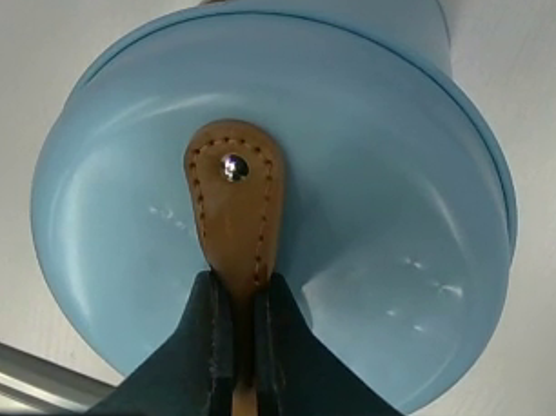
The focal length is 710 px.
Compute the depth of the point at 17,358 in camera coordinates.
Estimated at 17.6 inches.

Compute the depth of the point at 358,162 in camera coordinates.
Estimated at 5.2 inches.

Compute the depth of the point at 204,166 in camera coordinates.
Estimated at 5.1 inches.

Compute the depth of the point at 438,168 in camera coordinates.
Estimated at 5.2 inches.

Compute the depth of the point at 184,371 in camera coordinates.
Estimated at 3.6 inches.

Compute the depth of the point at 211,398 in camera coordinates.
Estimated at 3.3 inches.

